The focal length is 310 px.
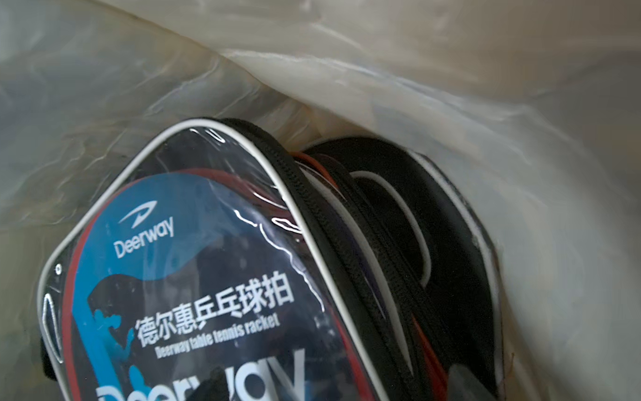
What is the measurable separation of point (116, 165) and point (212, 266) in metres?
0.085

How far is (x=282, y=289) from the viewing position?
10.2 cm

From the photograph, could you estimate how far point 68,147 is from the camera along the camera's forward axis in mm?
141

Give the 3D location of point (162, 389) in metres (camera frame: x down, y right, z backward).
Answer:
(0.068, -0.060, -0.124)

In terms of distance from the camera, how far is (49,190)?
0.507ft

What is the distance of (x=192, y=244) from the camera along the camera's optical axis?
0.120 metres

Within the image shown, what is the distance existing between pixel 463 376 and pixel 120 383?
137 mm

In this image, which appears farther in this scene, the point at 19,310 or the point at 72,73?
the point at 19,310

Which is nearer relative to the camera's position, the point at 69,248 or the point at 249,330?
the point at 249,330

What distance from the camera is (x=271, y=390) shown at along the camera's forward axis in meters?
0.102

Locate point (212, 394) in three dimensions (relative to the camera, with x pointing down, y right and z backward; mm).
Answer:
(48, -29, -85)

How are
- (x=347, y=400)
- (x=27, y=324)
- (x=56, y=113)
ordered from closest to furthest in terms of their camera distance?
(x=347, y=400) < (x=56, y=113) < (x=27, y=324)

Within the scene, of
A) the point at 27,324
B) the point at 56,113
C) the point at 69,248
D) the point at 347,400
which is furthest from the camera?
the point at 27,324

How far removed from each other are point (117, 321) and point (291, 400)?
8.6 cm

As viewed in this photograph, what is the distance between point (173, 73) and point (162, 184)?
4.2cm

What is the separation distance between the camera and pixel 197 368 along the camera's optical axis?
11.7 cm

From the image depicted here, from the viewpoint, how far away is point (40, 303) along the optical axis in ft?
0.540

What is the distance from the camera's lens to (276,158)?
107mm

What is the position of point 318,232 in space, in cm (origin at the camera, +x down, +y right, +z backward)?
(1.0, 0.0, -10.0)

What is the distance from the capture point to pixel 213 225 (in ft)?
0.379

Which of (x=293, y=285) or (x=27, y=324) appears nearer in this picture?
(x=293, y=285)

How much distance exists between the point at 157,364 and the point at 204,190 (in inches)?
2.64

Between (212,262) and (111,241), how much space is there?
57 mm
